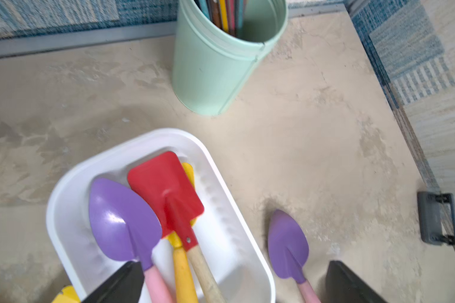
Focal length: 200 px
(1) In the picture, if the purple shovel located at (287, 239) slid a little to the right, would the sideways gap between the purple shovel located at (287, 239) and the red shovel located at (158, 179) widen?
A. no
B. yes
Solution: B. yes
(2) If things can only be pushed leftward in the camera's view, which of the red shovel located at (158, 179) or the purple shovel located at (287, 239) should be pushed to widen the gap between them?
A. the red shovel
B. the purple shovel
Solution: A. the red shovel
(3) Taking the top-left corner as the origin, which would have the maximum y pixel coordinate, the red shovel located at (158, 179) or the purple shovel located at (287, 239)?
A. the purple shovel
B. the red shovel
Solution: A. the purple shovel
